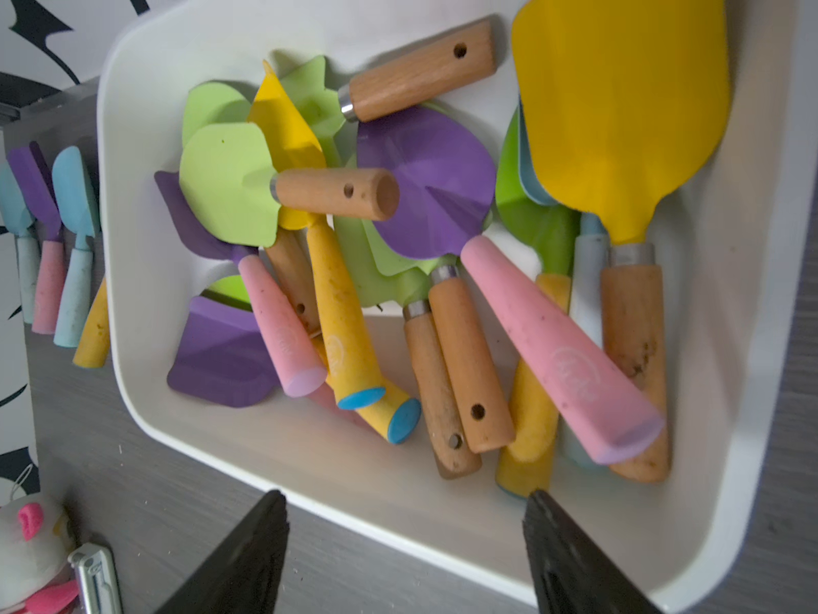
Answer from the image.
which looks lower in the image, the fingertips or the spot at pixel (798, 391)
the fingertips
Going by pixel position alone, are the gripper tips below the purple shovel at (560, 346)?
yes
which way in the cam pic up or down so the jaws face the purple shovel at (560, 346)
up
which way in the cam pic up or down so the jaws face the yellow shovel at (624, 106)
up
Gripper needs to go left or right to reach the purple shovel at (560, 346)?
right
